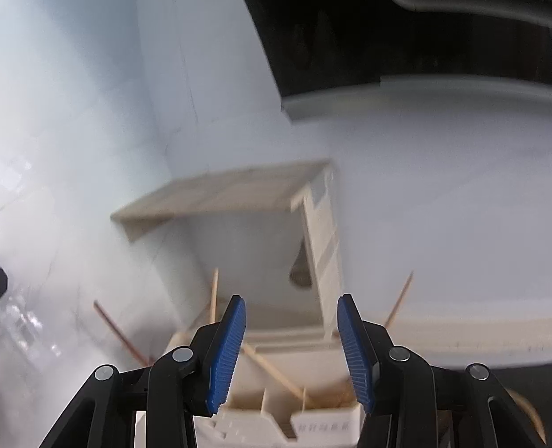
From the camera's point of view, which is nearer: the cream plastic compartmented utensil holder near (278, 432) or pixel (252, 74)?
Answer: The cream plastic compartmented utensil holder near (278, 432) is closest.
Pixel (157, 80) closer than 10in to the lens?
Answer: No
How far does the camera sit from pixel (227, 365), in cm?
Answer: Estimated at 8.4cm.
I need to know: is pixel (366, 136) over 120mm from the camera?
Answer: Yes
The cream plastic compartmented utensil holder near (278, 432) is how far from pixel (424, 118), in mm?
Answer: Looks like 387mm.
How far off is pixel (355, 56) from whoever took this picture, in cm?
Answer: Roughly 18.3cm.
